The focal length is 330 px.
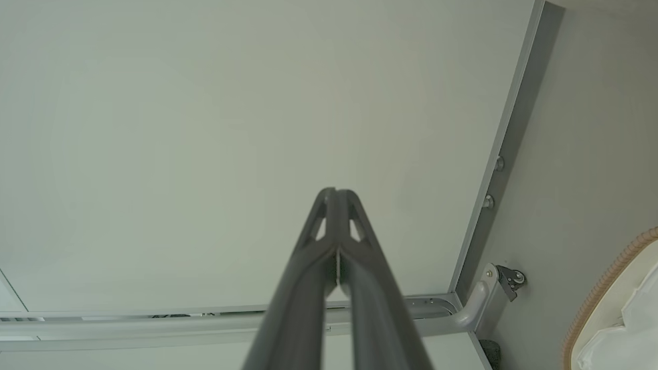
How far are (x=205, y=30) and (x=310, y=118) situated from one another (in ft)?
0.788

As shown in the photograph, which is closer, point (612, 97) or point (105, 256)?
point (612, 97)

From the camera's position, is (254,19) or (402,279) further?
(402,279)

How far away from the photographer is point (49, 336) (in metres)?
0.780

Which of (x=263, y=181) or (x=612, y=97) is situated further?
(x=263, y=181)

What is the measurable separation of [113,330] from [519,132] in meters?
1.078

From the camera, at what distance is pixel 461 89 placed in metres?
0.635

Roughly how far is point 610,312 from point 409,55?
18.88 inches

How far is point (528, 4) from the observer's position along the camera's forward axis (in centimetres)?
55.8

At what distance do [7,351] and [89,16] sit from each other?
787mm

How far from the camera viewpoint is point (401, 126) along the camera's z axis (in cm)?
66.9

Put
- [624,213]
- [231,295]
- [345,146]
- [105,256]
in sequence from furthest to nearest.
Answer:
1. [231,295]
2. [105,256]
3. [345,146]
4. [624,213]

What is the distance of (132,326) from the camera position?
31.86 inches

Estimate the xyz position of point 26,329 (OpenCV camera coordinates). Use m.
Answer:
(-0.731, 0.351, 0.772)

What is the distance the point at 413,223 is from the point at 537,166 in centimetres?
29.4

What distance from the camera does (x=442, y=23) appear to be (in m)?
0.568

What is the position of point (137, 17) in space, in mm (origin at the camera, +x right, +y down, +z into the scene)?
(-316, -277, 521)

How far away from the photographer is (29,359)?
726 millimetres

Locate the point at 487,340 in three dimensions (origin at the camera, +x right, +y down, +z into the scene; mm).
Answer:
(407, 398, 852)

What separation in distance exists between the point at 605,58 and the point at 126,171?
892 millimetres

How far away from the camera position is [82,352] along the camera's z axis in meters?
0.751

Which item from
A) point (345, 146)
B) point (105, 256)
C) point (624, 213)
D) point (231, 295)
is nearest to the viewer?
point (624, 213)

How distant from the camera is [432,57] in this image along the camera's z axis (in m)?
0.598
